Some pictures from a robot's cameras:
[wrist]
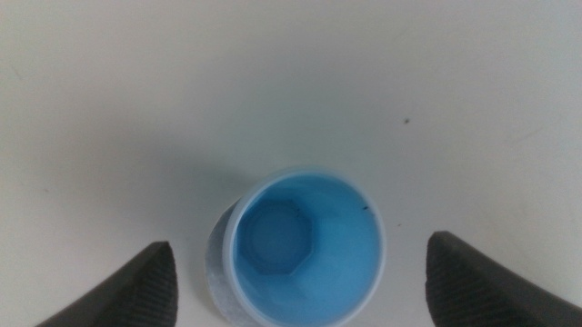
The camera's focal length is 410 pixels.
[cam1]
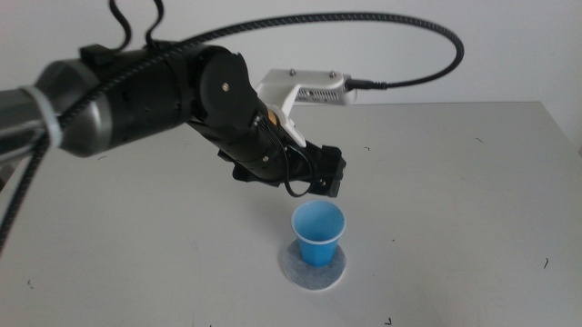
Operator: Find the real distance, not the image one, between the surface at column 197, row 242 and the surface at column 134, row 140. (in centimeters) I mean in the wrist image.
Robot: 7.1
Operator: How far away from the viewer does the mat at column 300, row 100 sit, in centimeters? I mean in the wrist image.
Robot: 27.0
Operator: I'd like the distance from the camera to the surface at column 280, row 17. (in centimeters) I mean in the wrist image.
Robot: 27.2
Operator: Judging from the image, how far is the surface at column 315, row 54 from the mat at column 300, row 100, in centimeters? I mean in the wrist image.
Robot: 3.3
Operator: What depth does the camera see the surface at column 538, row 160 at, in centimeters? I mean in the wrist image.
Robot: 30.0
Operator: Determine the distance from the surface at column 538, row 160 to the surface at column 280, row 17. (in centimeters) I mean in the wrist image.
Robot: 21.0
